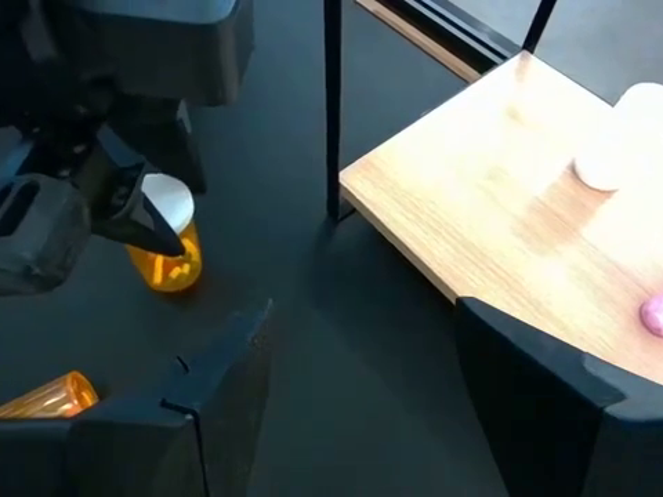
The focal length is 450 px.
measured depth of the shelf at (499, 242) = 27.0 centimetres
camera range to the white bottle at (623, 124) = 24.9 centimetres
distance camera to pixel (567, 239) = 27.1 centimetres
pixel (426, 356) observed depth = 28.2 centimetres
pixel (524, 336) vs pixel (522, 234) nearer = pixel (524, 336)
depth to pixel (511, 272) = 26.1 centimetres
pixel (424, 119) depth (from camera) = 31.6 centimetres
